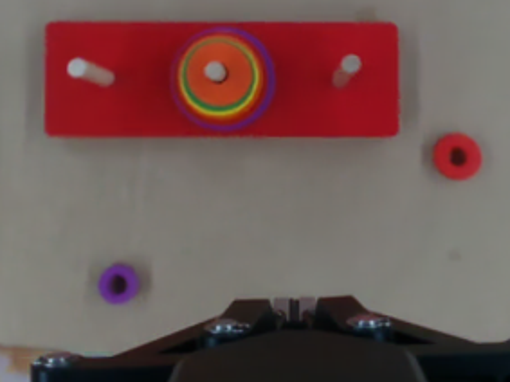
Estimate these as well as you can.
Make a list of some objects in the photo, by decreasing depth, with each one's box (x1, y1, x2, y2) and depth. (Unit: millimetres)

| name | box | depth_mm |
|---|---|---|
| red ring | [433, 133, 483, 180] | 428 |
| purple ring | [97, 263, 141, 305] | 421 |
| red wooden peg board | [45, 22, 400, 137] | 390 |
| colorful stacking ring | [173, 27, 274, 132] | 363 |

